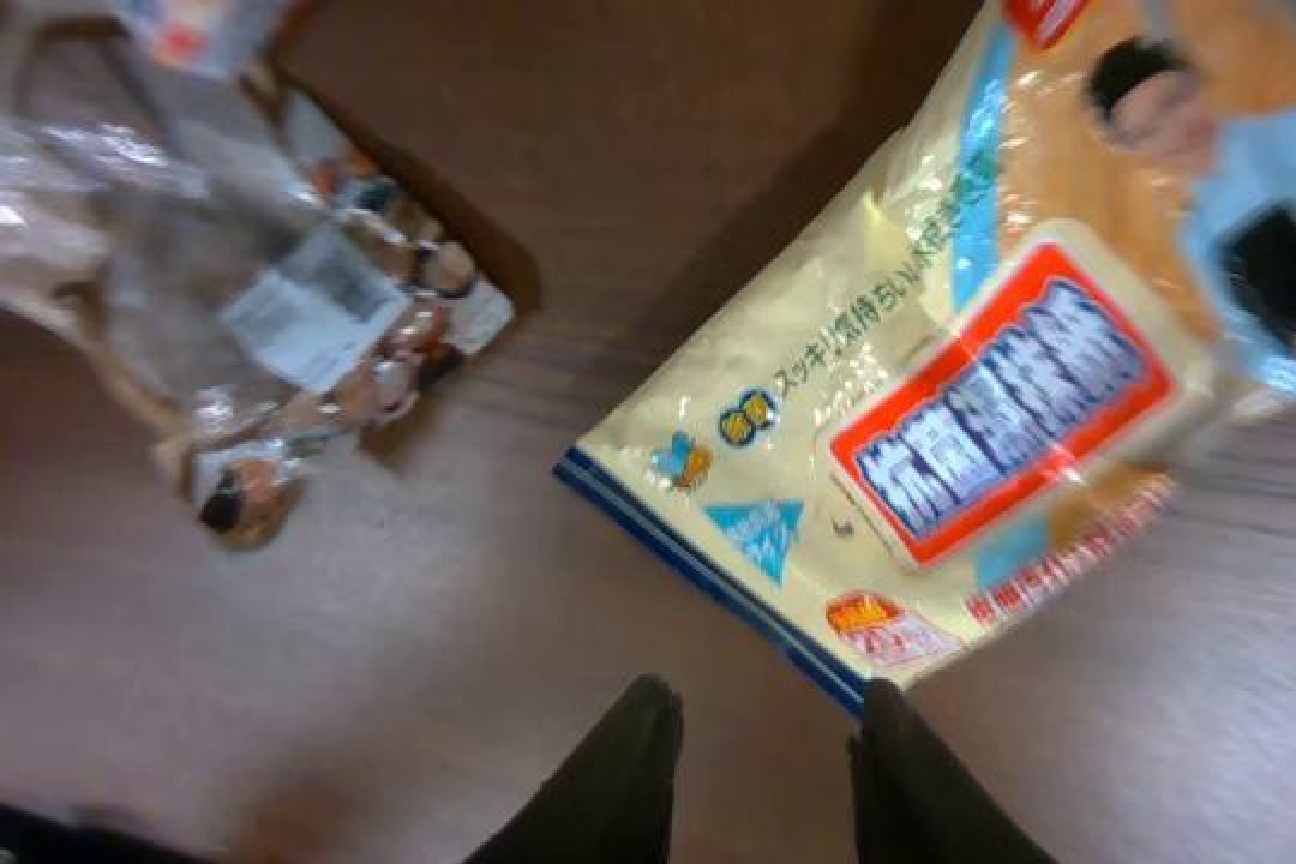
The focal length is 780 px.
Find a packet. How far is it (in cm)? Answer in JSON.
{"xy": [1170, 226], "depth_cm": 14.6}
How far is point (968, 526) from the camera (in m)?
0.200
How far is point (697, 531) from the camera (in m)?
0.237
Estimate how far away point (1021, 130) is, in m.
0.158
